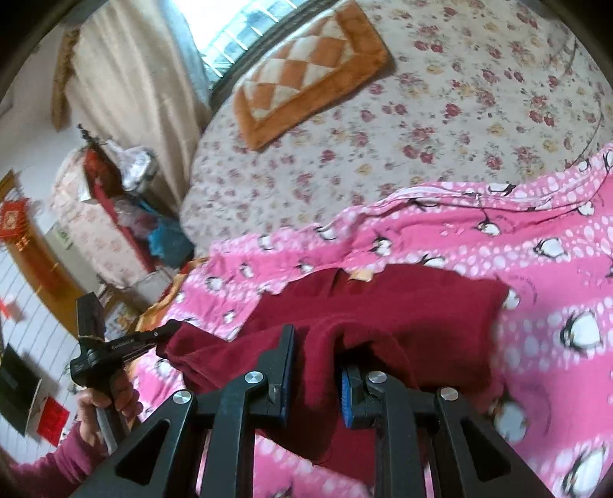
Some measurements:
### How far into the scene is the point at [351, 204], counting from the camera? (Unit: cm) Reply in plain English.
The depth of the point at [351, 204] is 43 cm.

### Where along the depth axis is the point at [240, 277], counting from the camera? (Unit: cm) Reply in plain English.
The estimated depth of the point at [240, 277] from the camera is 64 cm.

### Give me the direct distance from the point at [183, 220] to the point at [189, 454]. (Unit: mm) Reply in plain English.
The direct distance between the point at [183, 220] and the point at [189, 454] works out to 1016 mm.

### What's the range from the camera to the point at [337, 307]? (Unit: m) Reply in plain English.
The depth of the point at [337, 307] is 0.34 m.

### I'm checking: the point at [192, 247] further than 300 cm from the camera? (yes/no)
No

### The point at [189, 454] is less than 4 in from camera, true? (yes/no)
Yes

